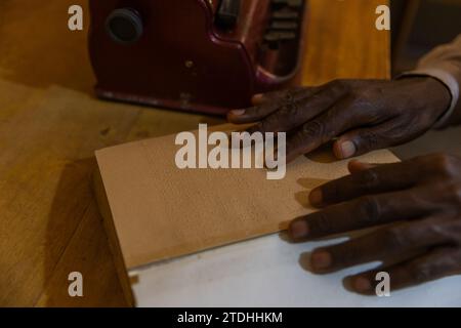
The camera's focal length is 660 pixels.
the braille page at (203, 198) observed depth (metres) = 0.58
